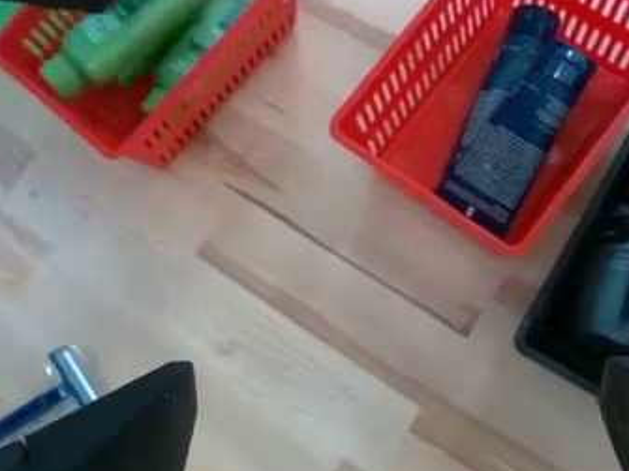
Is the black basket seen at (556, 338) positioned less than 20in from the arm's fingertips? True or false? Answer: true
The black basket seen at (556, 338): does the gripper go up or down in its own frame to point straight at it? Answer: down
